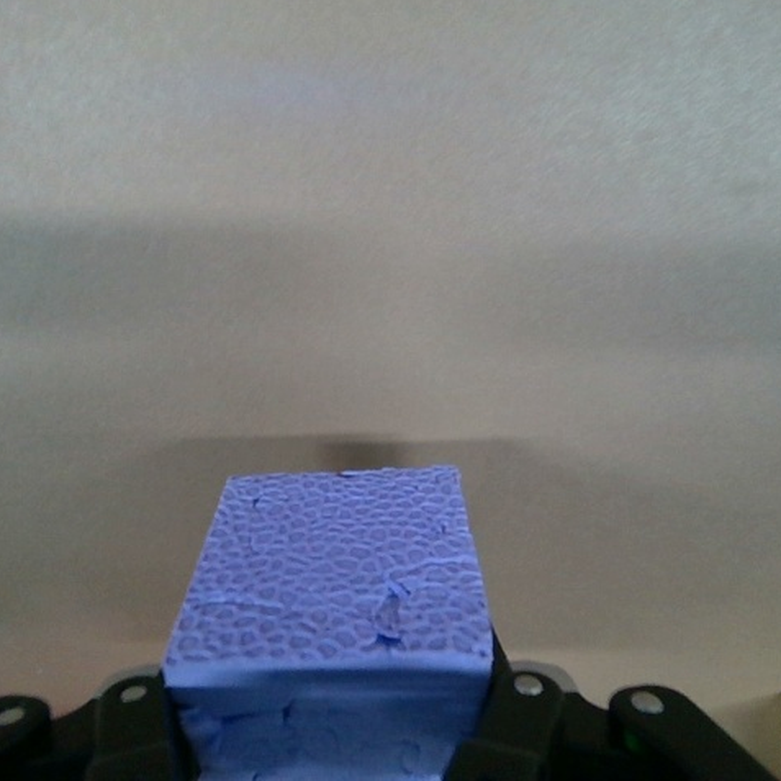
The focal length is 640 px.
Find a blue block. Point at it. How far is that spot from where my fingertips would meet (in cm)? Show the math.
Where the fingertips would meet: pixel (345, 621), depth ≈ 16.4 cm
Blue block: pixel (329, 650), depth ≈ 10.9 cm
Forward = object depth - fingertip depth = 10.9 - 16.4 = -5.5 cm
Right of the fingertips ≈ 0.1 cm
Down from the fingertips ≈ -1.5 cm
Distance = sqrt(forward^2 + right^2 + down^2) = sqrt((-5.5)^2 + 0.1^2 + (-1.5)^2) = 5.7 cm
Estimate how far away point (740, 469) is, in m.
0.205
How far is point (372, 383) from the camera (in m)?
0.198
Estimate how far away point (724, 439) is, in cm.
20.2
